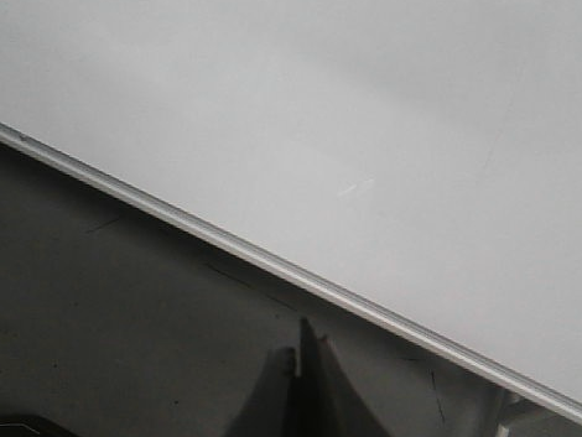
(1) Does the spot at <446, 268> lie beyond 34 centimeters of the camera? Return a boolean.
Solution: true
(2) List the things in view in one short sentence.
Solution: A large white panel with a thin edge trim, a dark grey scuffed surface, and a blurry dark pointed shape are in view.
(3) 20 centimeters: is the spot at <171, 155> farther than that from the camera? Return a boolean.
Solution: true
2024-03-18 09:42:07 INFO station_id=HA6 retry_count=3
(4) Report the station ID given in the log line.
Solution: The station ID is HA6.
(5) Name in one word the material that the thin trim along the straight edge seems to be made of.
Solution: Metal
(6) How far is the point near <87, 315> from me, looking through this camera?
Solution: about 109.6 centimeters
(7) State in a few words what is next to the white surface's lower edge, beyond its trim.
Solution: A dark grey surface
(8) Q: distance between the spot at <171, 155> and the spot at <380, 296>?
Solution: about 20.0 centimeters
